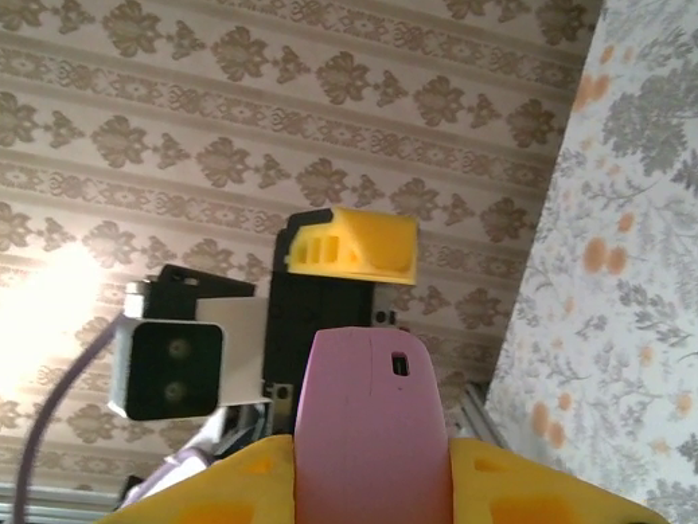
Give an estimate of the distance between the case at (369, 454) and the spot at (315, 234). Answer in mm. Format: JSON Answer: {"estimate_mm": 133}
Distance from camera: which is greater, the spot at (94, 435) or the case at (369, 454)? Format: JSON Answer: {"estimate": "spot at (94, 435)"}
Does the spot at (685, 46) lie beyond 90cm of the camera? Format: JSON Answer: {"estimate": false}
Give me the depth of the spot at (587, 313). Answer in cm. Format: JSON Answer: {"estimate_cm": 55.3}
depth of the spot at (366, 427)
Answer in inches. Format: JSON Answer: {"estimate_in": 3.4}
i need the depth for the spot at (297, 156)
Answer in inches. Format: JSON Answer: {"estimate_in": 28.5}
